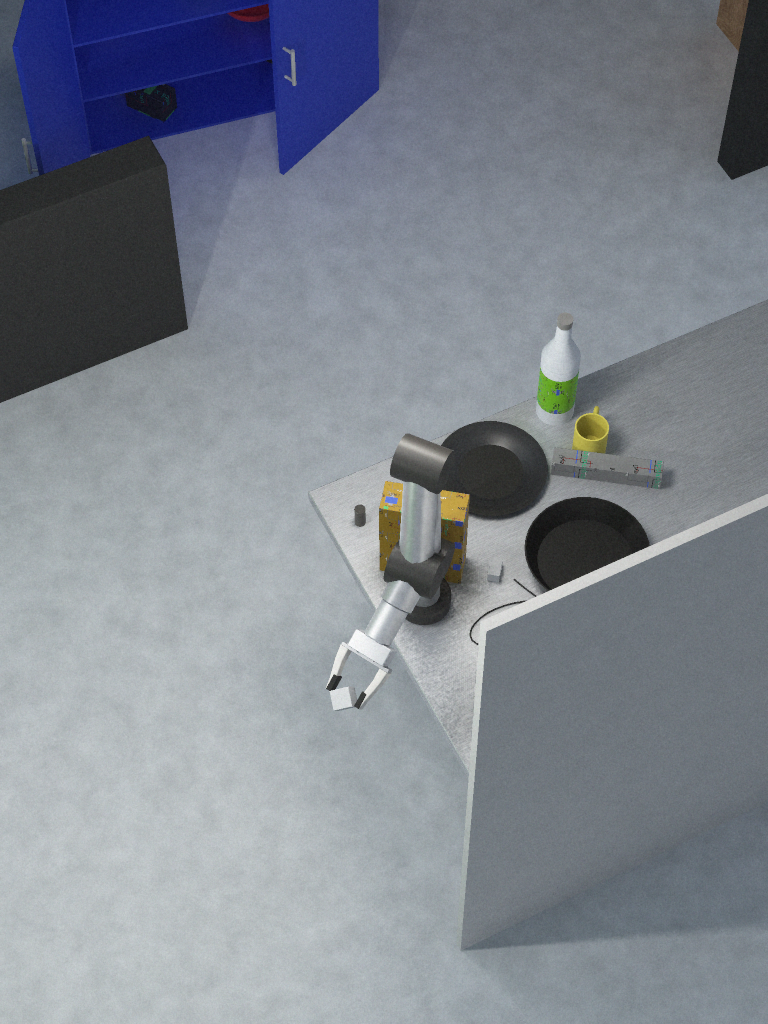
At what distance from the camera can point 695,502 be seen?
4131 millimetres

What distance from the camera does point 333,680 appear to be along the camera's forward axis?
12.043 feet

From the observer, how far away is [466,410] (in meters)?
5.233

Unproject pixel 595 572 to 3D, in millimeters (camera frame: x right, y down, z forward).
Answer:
(336, 96, 3358)

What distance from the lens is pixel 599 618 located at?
11.365 feet

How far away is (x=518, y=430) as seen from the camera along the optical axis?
4.202 metres

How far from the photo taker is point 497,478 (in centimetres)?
415.7

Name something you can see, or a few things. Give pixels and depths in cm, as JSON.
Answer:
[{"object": "cylinder", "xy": [360, 515], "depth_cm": 406.7}, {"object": "pan", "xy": [580, 539], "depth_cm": 408.2}]

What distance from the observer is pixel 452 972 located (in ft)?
14.643

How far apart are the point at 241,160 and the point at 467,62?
2.332ft

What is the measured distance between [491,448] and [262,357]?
126.8 centimetres

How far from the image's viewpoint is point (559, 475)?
13.660ft

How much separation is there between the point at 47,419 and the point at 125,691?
792mm

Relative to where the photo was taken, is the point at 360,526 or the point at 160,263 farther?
the point at 160,263

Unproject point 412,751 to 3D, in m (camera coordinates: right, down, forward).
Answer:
(0.064, 0.537, 4.738)

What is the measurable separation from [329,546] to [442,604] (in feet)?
3.560

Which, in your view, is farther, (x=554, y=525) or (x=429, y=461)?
(x=554, y=525)

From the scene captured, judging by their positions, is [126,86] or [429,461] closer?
[429,461]
